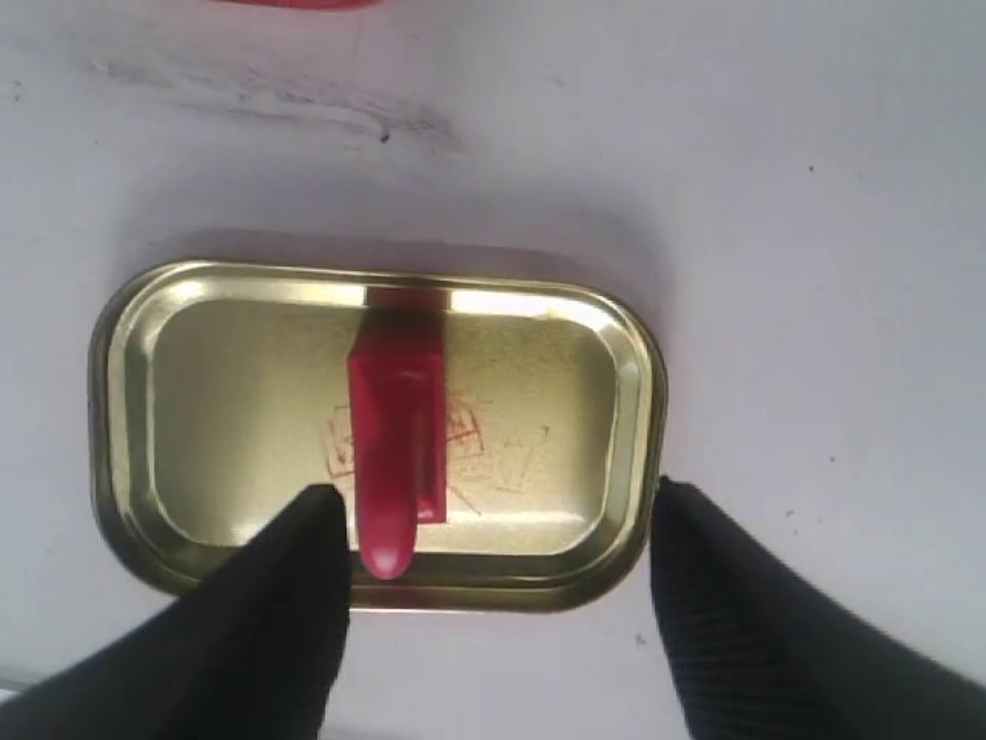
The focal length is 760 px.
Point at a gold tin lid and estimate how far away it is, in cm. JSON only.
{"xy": [217, 363], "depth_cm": 18.4}
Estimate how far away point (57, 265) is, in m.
0.179
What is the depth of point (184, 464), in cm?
19.0
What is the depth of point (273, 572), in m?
0.088
